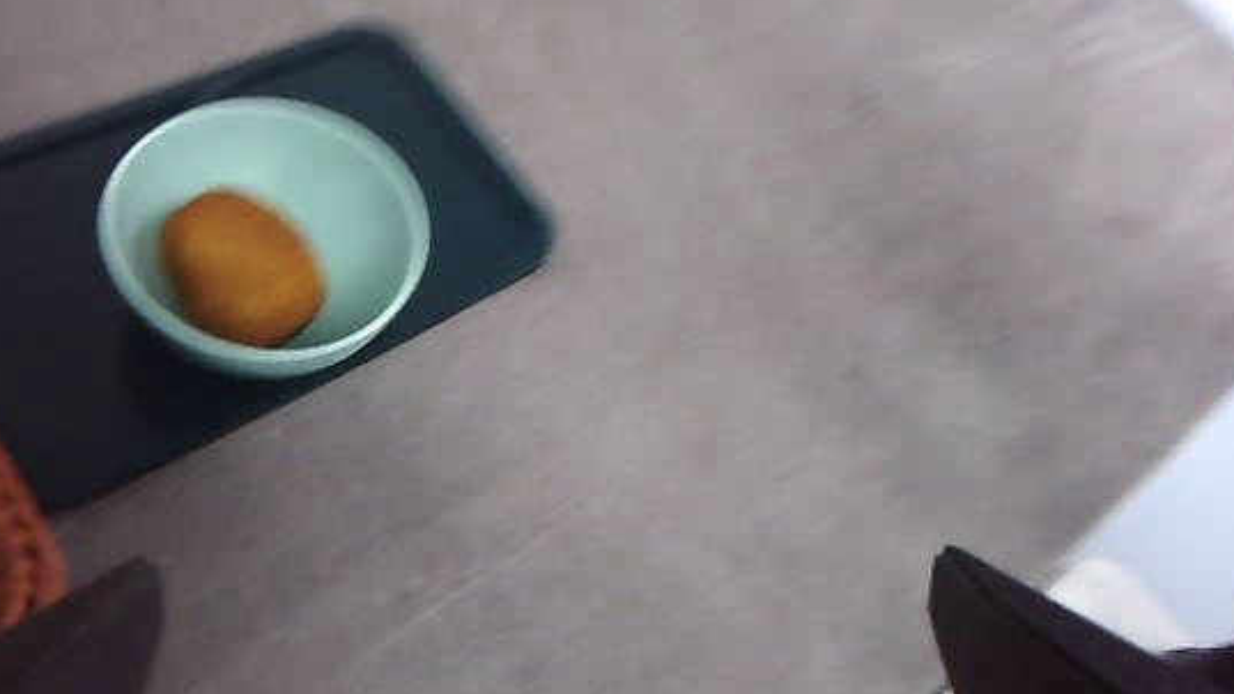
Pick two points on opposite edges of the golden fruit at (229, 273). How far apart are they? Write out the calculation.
True span ≈ 5.3 cm
Opposite edges: (181, 298), (302, 237)
Span in pixels = √((302 - 181)² + (298 - 237)²) = 136 px
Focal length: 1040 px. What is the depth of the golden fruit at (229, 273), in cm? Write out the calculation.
Distance from the camera = focal length × true span / span in pixels = 1040 × 5.3 / 136 = 40.5 cm
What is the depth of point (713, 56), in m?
0.614
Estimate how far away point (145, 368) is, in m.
0.427
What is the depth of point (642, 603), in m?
0.438
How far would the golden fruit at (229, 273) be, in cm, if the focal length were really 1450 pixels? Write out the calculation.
Distance from the camera = focal length × true span / span in pixels = 1450 × 5.3 / 136 = 56.5 cm
